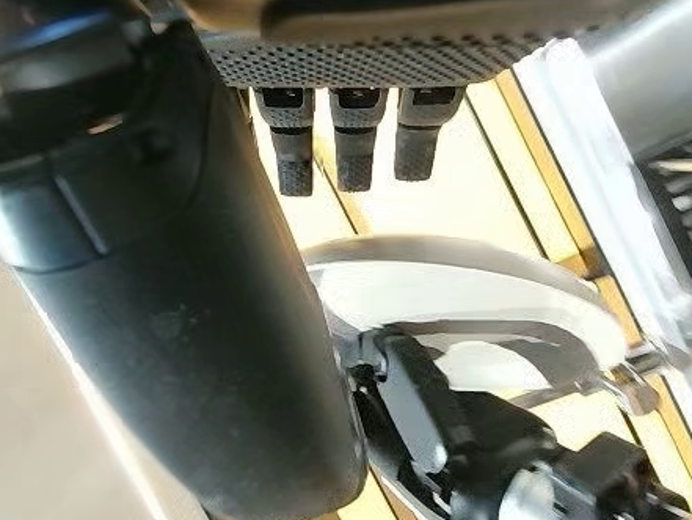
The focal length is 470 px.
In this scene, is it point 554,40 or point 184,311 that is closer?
point 184,311

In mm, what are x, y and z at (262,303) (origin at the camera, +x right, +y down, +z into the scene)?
(-11, 6, 60)

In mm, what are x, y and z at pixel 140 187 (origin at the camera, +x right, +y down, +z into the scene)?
(-20, -7, 47)

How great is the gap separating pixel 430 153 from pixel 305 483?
13.3cm

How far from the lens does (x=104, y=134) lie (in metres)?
0.044

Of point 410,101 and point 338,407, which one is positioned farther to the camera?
point 410,101

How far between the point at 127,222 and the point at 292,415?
0.037m

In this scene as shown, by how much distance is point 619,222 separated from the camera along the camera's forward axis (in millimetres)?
562

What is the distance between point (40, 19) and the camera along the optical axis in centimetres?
4.3

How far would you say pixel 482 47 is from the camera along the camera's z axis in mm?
74

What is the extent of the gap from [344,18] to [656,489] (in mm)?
272

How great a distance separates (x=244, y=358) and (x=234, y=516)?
0.034 metres

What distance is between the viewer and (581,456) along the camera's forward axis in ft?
0.805

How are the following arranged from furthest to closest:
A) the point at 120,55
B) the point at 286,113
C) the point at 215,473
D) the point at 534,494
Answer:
the point at 534,494 → the point at 286,113 → the point at 215,473 → the point at 120,55

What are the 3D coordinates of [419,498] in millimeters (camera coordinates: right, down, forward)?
(44, 142, 280)

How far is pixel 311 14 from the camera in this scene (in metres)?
0.057

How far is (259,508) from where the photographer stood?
7.5 centimetres

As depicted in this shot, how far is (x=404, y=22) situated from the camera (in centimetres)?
6.0

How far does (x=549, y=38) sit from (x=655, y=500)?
0.809 feet

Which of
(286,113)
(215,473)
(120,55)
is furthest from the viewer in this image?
(286,113)

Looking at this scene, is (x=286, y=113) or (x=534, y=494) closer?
(x=286, y=113)

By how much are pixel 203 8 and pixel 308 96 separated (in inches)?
3.25

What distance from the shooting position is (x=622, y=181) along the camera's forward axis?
1.814 feet
